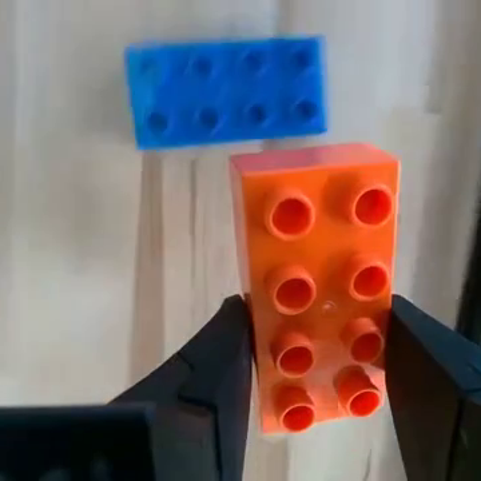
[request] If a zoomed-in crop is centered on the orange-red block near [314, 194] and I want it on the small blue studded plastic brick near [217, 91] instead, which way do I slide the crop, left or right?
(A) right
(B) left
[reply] B
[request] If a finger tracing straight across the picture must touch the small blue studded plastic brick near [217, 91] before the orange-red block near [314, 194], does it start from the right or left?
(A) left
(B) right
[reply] A
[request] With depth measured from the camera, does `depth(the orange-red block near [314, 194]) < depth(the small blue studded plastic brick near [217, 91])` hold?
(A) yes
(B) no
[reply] A
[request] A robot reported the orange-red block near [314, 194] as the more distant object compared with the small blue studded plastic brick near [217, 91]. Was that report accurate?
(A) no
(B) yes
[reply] A
